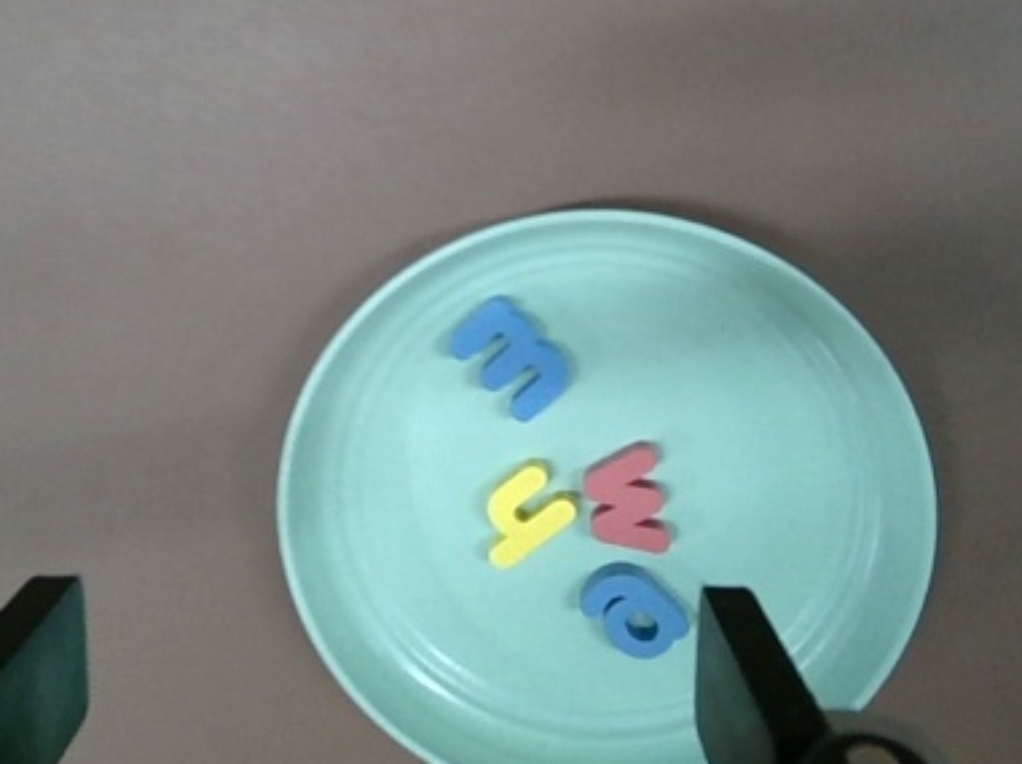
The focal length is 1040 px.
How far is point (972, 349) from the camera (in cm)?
32.1
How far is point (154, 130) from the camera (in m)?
0.336
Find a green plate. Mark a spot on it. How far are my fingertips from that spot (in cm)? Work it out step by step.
Where the fingertips would meet: pixel (393, 637), depth ≈ 16.4 cm
Green plate: pixel (773, 395), depth ≈ 32.5 cm
Ahead = object depth − fingertip depth = 32.5 − 16.4 = 16.1 cm
Right of the fingertips ≈ 10.9 cm
Down from the fingertips ≈ -1.5 cm
Straight-line distance = √(ahead² + right² + down²) = √(16.1² + 10.9² + (-1.5)²) = 19.5 cm
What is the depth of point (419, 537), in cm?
34.9
